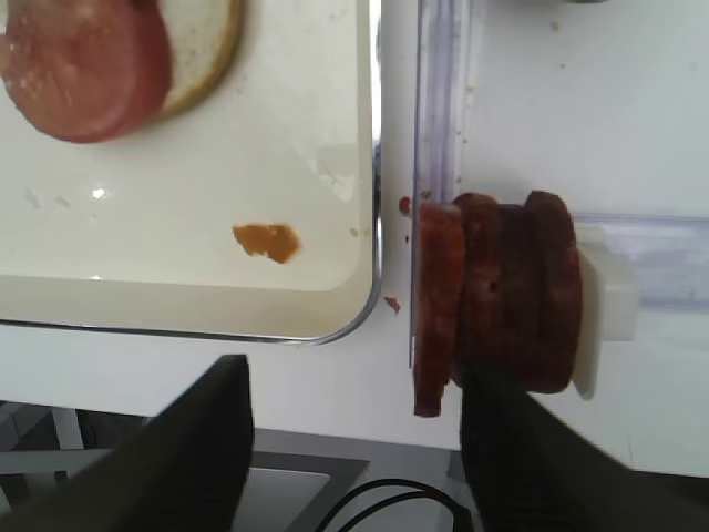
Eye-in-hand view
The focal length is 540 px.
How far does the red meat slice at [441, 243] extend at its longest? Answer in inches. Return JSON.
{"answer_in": 2.2}
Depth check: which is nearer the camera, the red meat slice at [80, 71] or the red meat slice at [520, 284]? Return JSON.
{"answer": "red meat slice at [520, 284]"}
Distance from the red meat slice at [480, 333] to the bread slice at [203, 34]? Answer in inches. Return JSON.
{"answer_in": 5.0}
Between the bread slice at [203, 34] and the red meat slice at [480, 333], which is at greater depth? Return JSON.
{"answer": "bread slice"}
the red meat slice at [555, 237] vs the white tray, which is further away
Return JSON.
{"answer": "white tray"}
